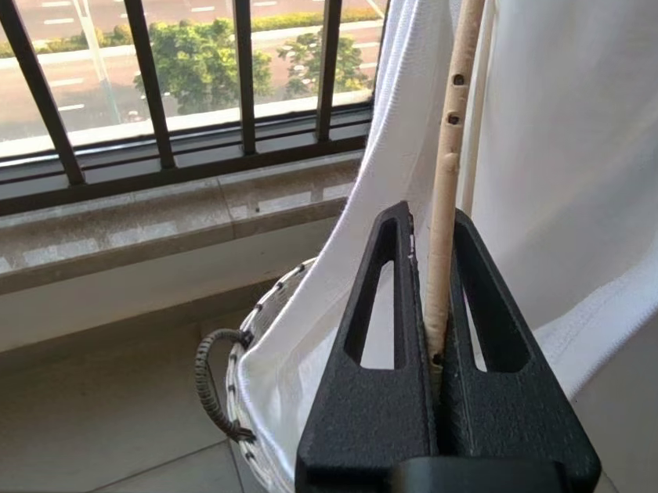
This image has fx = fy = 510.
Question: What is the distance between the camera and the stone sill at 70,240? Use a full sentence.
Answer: The stone sill at 70,240 has a depth from the camera of 809 mm.

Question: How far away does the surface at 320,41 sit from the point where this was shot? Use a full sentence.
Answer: The estimated depth of the surface at 320,41 from the camera is 817 mm.

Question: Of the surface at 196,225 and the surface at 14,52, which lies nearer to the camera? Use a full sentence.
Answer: The nearer to the camera, of the surface at 196,225 and the surface at 14,52, is the surface at 14,52.

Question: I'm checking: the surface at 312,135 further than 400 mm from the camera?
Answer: Yes.

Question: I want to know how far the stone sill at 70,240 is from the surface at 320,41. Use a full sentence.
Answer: The real-world distance between the stone sill at 70,240 and the surface at 320,41 is approximately 495 mm.

